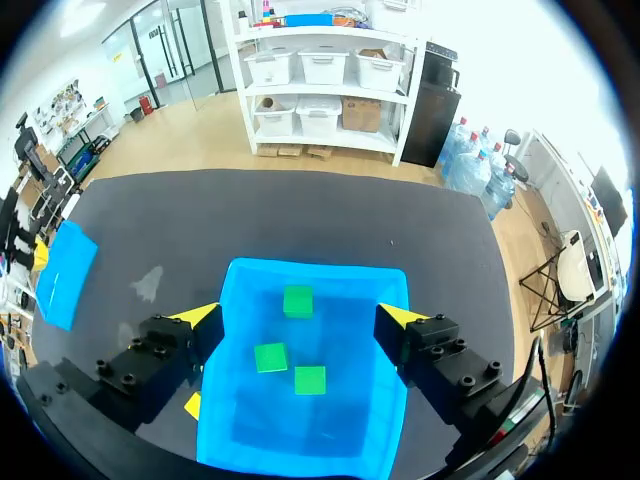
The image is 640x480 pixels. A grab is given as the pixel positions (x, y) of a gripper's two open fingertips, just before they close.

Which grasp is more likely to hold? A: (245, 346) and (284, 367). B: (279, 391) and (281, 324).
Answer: B

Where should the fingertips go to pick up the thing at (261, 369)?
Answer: [[272, 335], [272, 379]]

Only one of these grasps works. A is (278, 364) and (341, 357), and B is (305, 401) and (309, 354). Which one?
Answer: B

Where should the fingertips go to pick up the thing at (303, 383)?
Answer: [[291, 408], [328, 345]]

